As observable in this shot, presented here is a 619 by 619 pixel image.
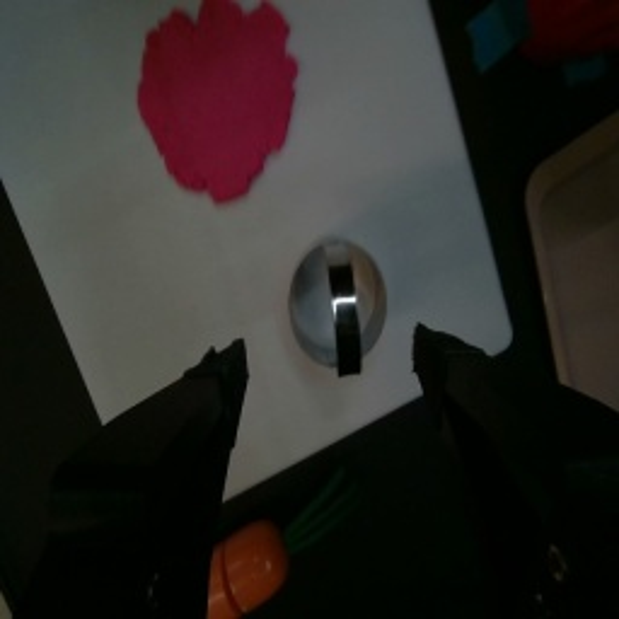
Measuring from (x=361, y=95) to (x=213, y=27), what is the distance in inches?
3.64

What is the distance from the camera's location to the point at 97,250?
23.3 centimetres

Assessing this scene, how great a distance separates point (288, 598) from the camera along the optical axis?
10.58 inches

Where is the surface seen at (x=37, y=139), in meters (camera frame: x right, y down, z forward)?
(-0.162, -0.076, 0.223)

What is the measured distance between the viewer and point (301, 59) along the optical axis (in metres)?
0.227

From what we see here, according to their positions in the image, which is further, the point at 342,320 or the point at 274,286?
the point at 274,286

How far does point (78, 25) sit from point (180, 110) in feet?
0.218

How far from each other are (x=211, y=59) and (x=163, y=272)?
0.101m

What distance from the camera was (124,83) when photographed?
0.223 metres

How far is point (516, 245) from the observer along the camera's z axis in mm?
248

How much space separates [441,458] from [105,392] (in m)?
0.228

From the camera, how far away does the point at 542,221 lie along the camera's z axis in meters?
0.242

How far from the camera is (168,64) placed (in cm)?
22.2

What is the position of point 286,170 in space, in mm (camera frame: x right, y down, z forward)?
(-14, -64, 234)

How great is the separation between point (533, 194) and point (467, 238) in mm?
43

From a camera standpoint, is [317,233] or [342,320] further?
[317,233]

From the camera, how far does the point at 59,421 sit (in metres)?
0.244

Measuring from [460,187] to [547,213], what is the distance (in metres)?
0.059

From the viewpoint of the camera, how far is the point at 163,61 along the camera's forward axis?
22.2 cm

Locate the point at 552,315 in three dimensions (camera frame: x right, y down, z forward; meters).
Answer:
(0.161, 0.003, 0.248)
